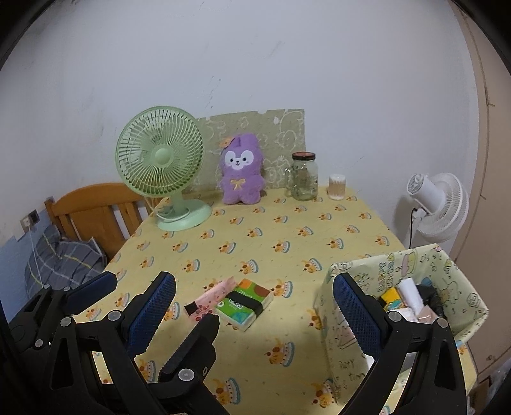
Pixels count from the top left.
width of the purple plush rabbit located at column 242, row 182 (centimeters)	12.4
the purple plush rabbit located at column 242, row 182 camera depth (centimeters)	57.6
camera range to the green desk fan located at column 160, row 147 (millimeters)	363
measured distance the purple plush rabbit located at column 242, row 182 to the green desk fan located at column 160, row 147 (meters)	0.271
